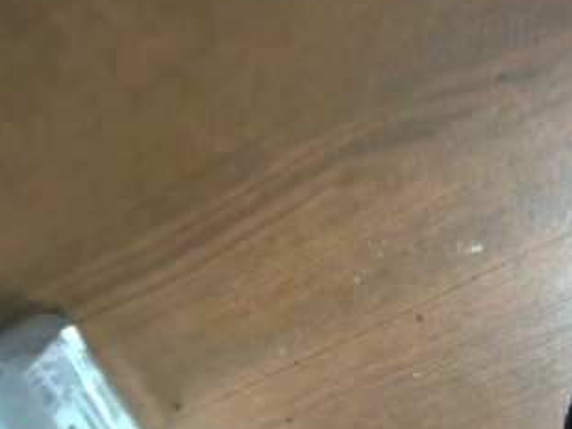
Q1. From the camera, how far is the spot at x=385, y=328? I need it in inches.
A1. Around 12.3 in.

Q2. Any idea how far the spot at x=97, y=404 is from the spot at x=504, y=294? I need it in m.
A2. Around 0.212 m.

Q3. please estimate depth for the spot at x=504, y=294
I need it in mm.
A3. Around 305 mm.

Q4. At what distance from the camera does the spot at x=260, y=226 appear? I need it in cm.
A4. Around 30.1 cm.

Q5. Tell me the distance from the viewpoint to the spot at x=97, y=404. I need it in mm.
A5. Around 302 mm.

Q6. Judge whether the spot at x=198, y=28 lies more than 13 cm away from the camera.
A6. Yep.

